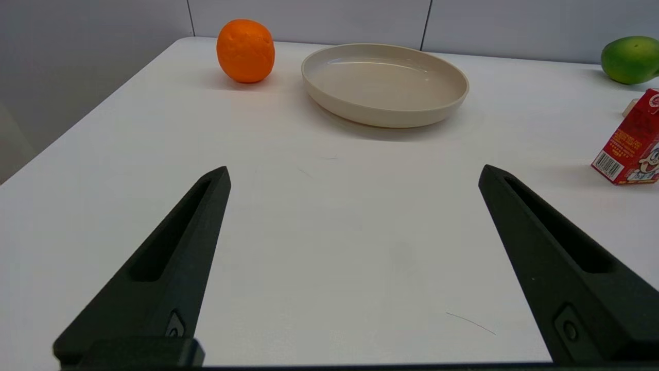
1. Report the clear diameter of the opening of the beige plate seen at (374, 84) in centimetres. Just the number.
20.1
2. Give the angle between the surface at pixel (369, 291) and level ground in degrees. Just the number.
0
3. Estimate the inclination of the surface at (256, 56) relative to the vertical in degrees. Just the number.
4
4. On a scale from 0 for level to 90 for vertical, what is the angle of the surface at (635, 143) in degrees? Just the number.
88
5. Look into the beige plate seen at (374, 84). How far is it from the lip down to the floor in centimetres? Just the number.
2.8
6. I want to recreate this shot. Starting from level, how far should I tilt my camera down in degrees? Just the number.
41
